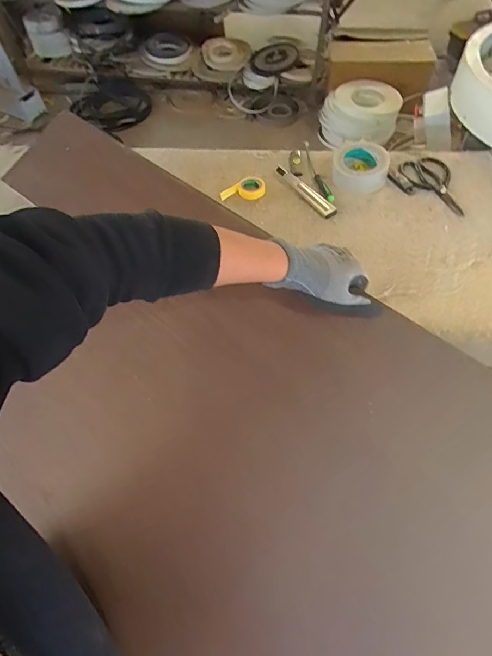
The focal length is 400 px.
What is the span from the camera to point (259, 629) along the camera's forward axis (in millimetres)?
556

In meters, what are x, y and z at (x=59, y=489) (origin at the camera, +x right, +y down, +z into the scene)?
(-0.249, 0.216, 0.537)

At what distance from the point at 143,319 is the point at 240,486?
11.27 inches

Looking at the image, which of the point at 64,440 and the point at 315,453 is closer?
the point at 64,440

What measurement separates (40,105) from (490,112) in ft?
7.304

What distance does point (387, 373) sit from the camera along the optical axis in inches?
22.97

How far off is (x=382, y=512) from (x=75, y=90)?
8.733 feet

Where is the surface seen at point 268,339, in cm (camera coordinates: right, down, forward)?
(3.2, 1.6, 58.5)

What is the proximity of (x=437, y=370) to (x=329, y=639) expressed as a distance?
0.399 meters

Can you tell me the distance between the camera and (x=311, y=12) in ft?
7.631

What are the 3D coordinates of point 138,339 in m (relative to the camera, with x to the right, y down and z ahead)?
(-0.158, 0.016, 0.592)

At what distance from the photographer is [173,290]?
16.45 inches

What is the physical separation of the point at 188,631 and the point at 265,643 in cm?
10.7

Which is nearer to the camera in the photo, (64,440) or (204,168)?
(64,440)

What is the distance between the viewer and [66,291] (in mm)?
305

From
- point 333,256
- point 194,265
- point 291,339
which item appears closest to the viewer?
point 194,265

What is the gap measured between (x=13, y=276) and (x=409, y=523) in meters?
0.603

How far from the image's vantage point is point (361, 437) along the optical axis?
1.997 ft

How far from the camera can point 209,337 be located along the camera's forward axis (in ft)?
1.942

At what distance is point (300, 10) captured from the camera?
2305 millimetres

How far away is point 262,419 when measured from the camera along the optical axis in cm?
59.4

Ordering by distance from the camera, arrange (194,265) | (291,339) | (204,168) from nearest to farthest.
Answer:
1. (194,265)
2. (291,339)
3. (204,168)

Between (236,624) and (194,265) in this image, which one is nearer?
(194,265)
